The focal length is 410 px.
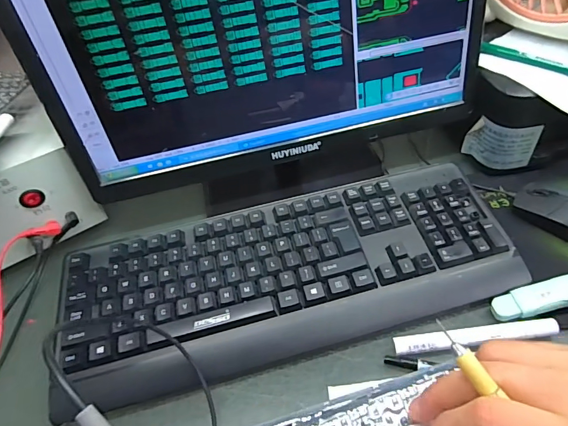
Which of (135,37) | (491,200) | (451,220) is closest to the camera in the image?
(135,37)

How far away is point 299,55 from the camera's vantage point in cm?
39.4

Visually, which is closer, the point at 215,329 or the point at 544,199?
the point at 215,329

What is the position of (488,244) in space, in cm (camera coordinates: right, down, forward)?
(20.2, 3.1, 39.2)

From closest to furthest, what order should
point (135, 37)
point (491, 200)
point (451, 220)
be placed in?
point (135, 37) → point (451, 220) → point (491, 200)

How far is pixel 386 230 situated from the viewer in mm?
414

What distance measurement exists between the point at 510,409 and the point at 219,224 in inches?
12.36

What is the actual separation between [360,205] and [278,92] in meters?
0.34

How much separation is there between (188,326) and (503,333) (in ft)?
0.91

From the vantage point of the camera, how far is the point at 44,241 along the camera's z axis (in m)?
0.46

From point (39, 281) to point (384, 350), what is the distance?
36.7cm

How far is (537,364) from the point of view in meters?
0.19

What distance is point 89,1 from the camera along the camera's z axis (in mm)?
335

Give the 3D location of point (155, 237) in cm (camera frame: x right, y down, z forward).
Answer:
(-13.2, 2.4, 43.3)

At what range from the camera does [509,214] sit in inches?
17.54

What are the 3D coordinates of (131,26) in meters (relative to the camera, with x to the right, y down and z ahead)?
(-0.131, -0.161, 0.351)

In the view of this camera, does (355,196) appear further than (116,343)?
Yes

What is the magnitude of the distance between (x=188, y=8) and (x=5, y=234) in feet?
0.99

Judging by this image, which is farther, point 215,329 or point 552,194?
point 552,194

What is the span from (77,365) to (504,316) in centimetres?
37.5

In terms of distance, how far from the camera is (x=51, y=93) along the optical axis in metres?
0.37

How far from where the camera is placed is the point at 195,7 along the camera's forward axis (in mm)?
352

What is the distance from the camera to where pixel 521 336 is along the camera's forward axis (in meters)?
0.35
